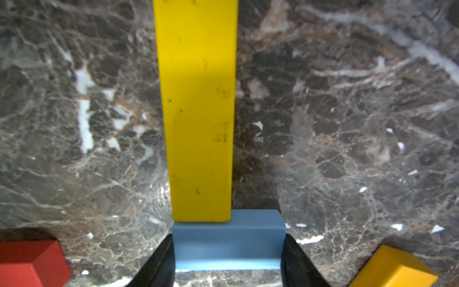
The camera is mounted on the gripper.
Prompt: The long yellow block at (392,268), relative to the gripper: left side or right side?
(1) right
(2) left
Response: 1

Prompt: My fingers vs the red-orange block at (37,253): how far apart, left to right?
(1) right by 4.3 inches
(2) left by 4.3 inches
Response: 2

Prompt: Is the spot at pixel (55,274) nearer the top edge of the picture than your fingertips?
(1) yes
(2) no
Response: 2

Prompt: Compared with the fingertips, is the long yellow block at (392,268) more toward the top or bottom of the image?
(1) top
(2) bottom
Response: 2

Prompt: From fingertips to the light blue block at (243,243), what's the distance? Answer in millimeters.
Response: 14 millimeters

